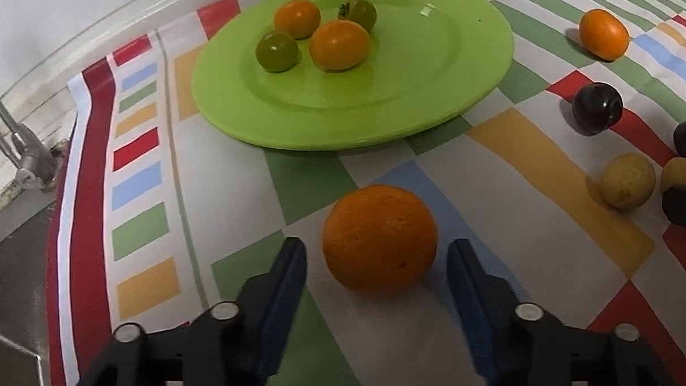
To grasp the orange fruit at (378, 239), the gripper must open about 3.8 centimetres.
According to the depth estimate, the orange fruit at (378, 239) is 10.4 centimetres from the camera.
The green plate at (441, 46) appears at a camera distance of 22.0 centimetres.
